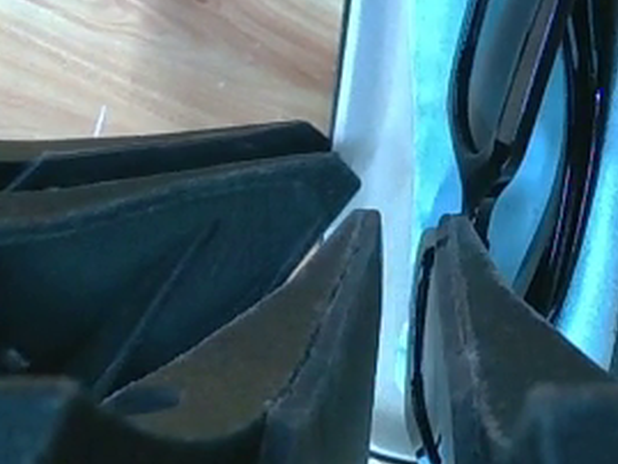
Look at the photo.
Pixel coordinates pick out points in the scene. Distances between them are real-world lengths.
Measured point to point, pixel (212, 345) and pixel (212, 210) are 4.1 in apart.
Pixel (148, 141) sits 8.1 in from the camera.
Taking pixel (210, 88) as the reference, pixel (19, 134) is farther away by 1.8 in.
Pixel (228, 1) is at a depth of 9.8 in.
The scene depth at pixel (212, 345) is 3.7 in.
